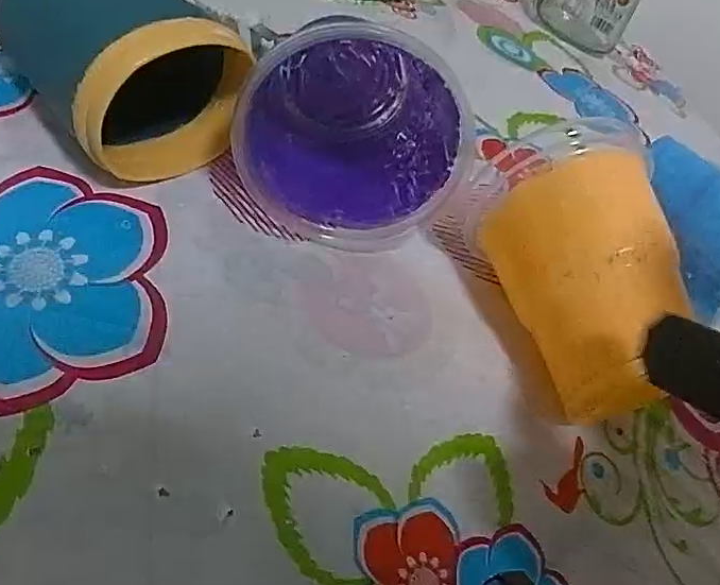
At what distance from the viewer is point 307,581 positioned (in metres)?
0.147

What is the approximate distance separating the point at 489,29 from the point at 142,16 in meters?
0.319

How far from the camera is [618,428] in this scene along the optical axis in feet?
0.726

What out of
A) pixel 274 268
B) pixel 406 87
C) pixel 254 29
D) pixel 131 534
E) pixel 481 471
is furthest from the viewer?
pixel 254 29

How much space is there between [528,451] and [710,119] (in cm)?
76.6

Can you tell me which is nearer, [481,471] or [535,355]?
[481,471]

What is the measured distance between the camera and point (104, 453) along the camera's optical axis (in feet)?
0.491

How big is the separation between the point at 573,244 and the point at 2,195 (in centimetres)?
18.5

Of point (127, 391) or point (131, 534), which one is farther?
point (127, 391)

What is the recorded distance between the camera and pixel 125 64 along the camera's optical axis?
17.9 centimetres

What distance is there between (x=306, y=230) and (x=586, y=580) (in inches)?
5.81

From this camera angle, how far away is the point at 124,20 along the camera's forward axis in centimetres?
18.9

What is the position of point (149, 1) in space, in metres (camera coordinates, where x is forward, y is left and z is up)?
(0.200, 0.066, 0.102)

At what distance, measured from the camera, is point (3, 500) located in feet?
0.433

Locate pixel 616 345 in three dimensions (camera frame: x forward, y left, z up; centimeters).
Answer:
(18.5, -7.8, -1.3)

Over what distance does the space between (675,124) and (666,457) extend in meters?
0.346

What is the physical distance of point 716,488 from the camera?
0.730 ft

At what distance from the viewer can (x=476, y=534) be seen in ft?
0.566

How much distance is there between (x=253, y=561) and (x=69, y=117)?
0.149 meters

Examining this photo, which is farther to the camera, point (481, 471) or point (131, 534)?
point (481, 471)

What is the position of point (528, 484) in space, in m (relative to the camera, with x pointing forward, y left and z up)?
(0.190, -0.054, -0.056)

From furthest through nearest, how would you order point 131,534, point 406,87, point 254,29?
point 254,29
point 406,87
point 131,534

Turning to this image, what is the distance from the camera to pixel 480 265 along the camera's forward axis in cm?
25.0
